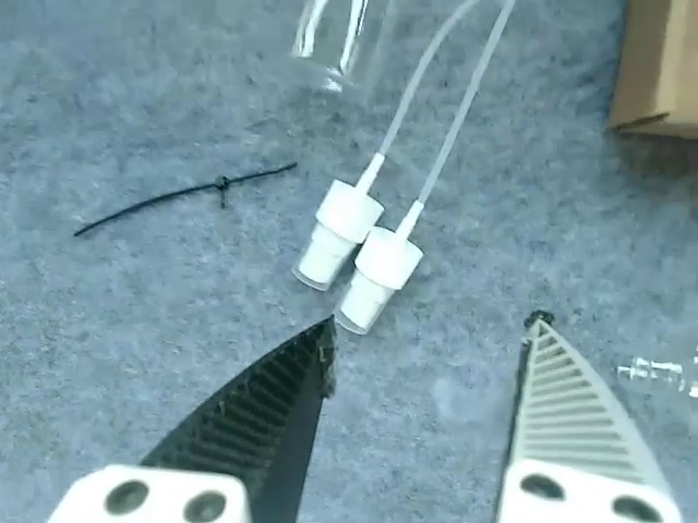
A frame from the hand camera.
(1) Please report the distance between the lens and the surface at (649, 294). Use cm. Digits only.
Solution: 19.2
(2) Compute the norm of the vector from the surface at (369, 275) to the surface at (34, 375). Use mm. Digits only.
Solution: 178
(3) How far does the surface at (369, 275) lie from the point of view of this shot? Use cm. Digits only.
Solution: 18.9
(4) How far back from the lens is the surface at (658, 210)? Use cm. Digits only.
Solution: 18.7
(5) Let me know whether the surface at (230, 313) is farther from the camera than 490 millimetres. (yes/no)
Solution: No.
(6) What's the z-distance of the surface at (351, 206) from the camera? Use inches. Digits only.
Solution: 7.4
